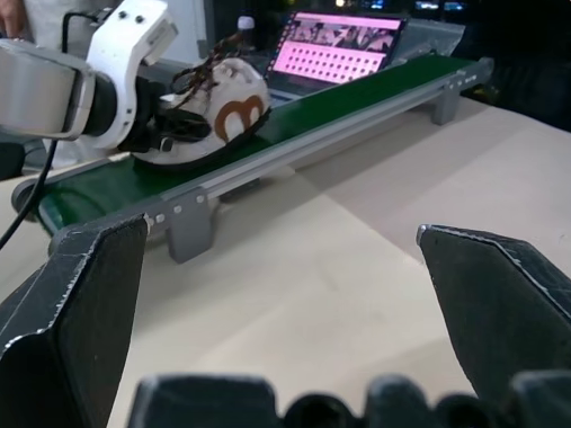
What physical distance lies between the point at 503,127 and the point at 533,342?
64.0 centimetres

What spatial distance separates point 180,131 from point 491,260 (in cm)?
32.8

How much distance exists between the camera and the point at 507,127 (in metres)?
0.64

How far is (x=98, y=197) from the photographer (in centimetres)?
35.3

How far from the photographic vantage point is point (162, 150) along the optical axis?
36.5 centimetres

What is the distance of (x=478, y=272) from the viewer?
0.08 meters

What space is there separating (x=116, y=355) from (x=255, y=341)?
0.26 metres

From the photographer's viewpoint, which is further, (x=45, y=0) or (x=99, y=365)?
(x=45, y=0)

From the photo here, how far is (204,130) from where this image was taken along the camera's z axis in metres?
0.39

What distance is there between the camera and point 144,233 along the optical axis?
3.97 inches

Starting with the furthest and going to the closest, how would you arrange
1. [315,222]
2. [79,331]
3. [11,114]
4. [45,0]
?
[45,0] > [315,222] > [11,114] > [79,331]

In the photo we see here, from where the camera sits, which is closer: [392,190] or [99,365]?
[99,365]

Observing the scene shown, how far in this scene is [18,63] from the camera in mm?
259

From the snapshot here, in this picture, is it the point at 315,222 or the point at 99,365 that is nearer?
the point at 99,365

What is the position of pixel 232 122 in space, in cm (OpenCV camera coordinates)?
(-5.0, -8.7, 41.8)

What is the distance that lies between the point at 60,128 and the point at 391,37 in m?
0.72

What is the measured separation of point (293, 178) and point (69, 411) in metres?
0.46

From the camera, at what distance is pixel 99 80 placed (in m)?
0.31

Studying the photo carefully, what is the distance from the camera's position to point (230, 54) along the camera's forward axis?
1.429 ft

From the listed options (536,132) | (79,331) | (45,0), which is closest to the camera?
(79,331)

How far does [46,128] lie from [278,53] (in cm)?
79.0

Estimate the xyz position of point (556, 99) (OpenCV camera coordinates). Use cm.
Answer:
(57.3, -24.3, 97.5)

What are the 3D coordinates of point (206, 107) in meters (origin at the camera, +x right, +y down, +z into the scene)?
(-0.071, -0.096, 0.396)
